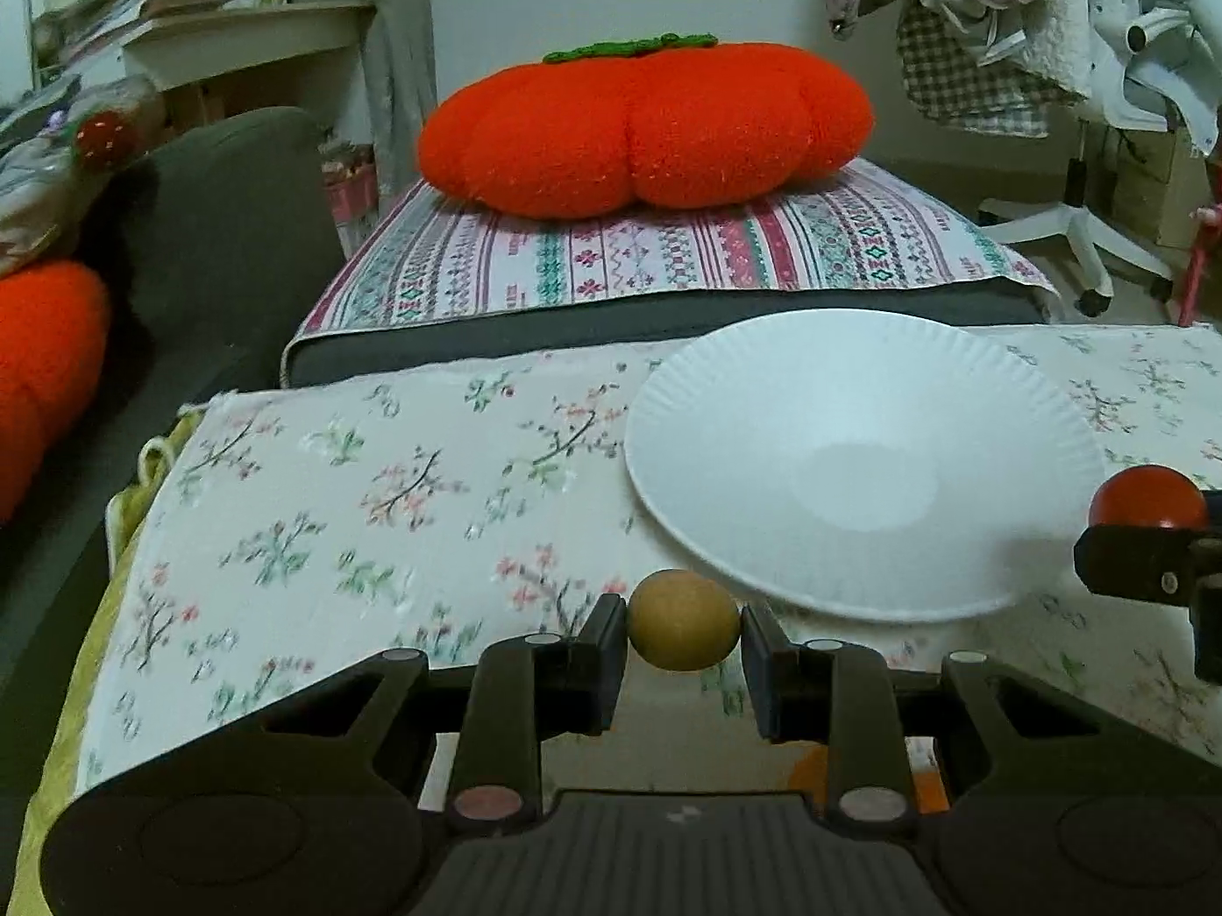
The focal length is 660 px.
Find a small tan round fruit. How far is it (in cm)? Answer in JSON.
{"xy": [684, 621], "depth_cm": 14.2}
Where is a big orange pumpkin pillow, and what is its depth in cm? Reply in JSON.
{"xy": [581, 134], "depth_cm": 36.8}
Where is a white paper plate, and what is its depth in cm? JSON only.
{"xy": [849, 462], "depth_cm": 30.6}
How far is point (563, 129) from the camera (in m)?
0.368
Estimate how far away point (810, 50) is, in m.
1.528
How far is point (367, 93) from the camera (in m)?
1.399
